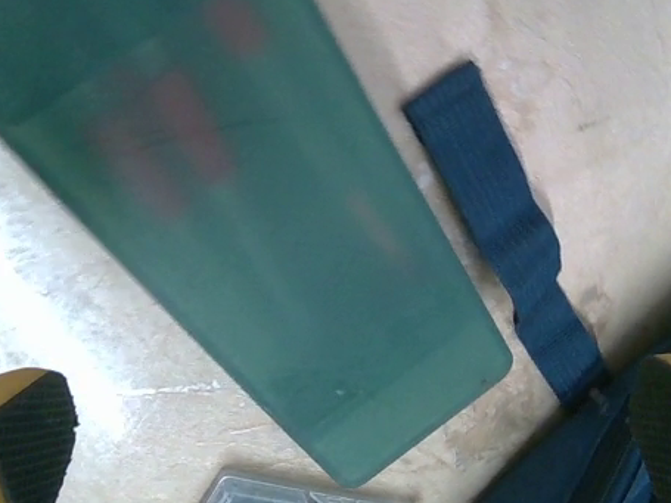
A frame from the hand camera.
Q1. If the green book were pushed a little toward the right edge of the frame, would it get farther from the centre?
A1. no

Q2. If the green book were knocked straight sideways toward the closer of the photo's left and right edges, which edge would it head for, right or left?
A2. left

